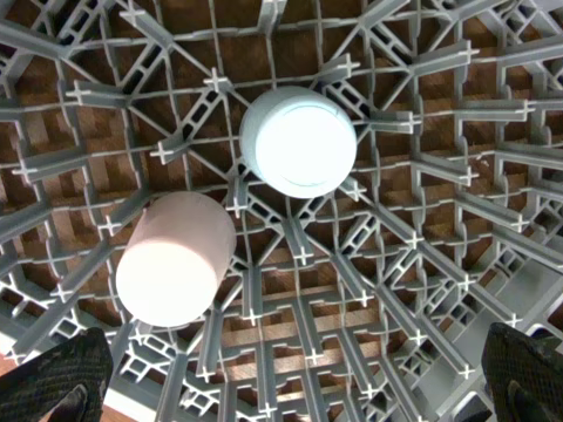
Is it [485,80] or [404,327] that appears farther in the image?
[485,80]

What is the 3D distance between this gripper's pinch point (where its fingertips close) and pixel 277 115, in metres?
0.14

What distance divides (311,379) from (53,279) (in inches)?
9.43

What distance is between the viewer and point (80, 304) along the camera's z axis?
330 millimetres

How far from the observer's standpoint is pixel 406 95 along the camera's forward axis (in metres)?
0.31

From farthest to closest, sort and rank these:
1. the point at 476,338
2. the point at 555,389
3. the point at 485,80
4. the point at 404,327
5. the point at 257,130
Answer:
the point at 476,338 → the point at 485,80 → the point at 404,327 → the point at 257,130 → the point at 555,389

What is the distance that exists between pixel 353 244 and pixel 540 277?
17.2cm

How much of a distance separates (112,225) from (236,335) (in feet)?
0.58

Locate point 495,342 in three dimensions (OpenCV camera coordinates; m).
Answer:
(0.051, 0.032, 0.088)

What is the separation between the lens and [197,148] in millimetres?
304

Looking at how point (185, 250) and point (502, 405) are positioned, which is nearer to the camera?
point (502, 405)

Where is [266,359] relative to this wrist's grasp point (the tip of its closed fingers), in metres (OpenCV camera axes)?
(-0.016, 0.092, 0.229)

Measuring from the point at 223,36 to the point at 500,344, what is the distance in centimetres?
27.2

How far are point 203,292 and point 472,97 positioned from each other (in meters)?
0.27

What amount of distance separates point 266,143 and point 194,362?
0.23 m

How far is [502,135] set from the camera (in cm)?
31.8

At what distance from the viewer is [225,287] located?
1.108 ft

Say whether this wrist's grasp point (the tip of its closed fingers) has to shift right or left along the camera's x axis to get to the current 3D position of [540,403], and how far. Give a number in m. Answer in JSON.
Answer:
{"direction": "right", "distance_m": 0.049}

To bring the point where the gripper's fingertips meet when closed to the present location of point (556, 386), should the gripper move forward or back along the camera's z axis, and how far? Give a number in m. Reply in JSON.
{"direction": "back", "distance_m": 0.028}

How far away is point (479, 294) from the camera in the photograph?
0.30 metres

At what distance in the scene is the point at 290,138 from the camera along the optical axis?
0.21 m

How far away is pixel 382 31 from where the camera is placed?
28.7 cm

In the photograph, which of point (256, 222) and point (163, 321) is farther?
point (256, 222)

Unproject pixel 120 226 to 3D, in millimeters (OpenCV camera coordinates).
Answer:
(-96, 10, 232)

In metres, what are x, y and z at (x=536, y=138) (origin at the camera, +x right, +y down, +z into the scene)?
(0.222, -0.063, 0.319)

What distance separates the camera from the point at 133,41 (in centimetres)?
27.3

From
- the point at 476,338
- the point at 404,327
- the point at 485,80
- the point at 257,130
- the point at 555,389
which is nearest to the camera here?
the point at 555,389
